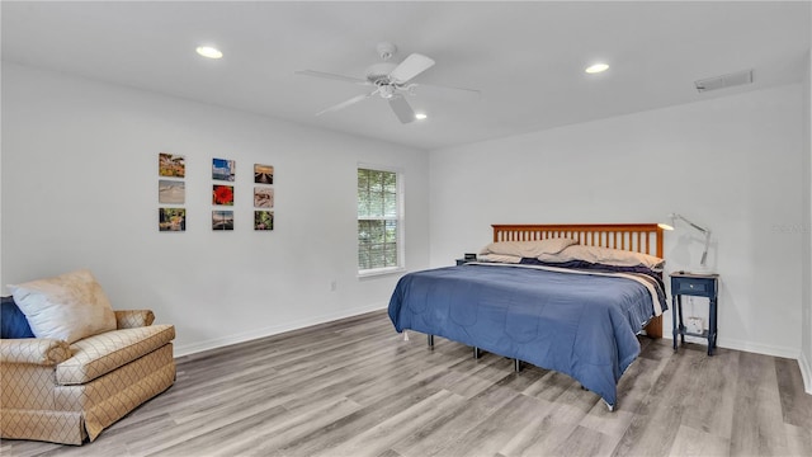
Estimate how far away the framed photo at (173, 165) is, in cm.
358.2
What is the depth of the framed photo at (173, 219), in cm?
358.0
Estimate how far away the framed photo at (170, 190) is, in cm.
358.4
